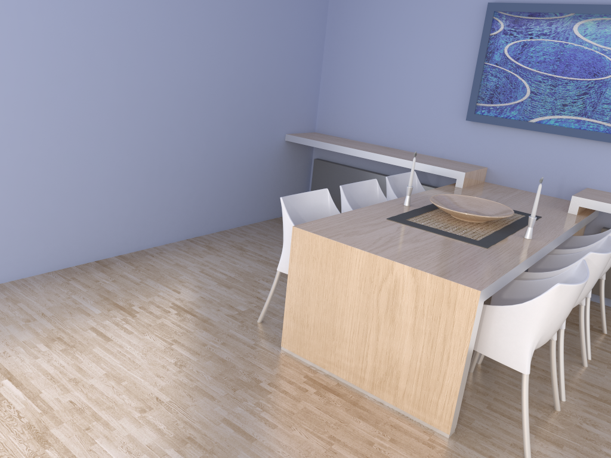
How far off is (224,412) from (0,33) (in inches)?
95.4

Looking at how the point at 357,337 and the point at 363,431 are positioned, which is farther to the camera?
the point at 357,337

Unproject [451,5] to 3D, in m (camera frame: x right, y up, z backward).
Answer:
(1.19, 1.83, -4.33)

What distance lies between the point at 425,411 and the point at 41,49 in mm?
2947

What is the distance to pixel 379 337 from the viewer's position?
249cm

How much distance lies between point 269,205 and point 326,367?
2.66 m

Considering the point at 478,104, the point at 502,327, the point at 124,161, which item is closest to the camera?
the point at 502,327

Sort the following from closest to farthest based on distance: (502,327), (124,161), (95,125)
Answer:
(502,327)
(95,125)
(124,161)

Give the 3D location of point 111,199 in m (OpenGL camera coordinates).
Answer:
(-1.39, 0.21, -3.80)

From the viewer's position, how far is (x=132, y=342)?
9.33ft

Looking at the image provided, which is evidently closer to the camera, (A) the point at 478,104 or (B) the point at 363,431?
(B) the point at 363,431

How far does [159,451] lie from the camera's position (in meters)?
2.10

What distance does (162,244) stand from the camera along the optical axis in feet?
14.0

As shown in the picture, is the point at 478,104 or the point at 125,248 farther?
the point at 478,104

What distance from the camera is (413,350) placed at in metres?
2.39

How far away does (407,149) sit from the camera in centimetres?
481

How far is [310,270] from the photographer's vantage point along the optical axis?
2.69m

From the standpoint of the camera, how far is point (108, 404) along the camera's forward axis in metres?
2.34

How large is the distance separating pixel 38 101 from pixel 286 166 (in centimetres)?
247

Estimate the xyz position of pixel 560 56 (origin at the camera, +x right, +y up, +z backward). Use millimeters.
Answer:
(1849, 1252, -3835)

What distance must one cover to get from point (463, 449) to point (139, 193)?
9.30 ft

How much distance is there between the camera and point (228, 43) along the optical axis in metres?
4.25

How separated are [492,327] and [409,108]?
2865 millimetres
